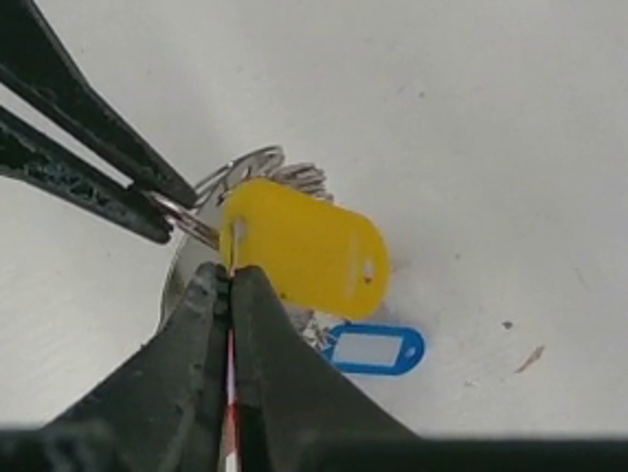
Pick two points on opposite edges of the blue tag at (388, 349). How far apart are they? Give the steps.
Physical size ≈ 4.1 cm
Endpoints: (326, 346), (424, 352)
Size in pixels = √((424 − 326)² + (352 − 346)²) = 98 px
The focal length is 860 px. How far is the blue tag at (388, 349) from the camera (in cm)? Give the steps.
Distance from the camera = focal length × physical size ÷ size in pixels = 860 × 4.1 ÷ 98 = 36.0 cm
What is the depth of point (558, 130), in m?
0.376
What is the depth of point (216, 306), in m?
0.121
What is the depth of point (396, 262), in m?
0.372
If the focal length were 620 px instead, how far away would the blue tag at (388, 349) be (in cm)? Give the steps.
Distance from the camera = focal length × physical size ÷ size in pixels = 620 × 4.1 ÷ 98 = 25.9 cm
